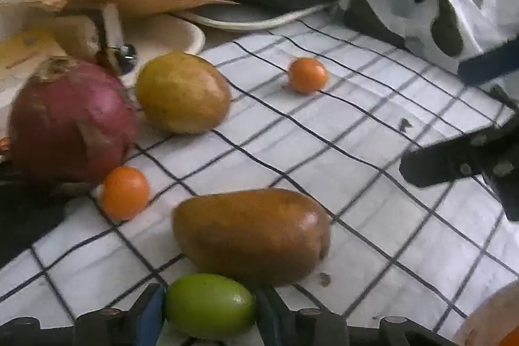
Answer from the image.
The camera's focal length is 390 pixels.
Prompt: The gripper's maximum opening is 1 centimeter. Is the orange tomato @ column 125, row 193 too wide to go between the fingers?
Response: Yes

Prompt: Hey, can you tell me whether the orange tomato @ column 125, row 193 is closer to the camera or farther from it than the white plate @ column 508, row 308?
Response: Farther

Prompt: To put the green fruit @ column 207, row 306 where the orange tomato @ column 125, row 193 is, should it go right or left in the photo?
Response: Left

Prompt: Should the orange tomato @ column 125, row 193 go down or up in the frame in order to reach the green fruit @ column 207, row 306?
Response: Down

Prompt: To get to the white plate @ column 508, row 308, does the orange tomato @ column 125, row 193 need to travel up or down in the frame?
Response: Down

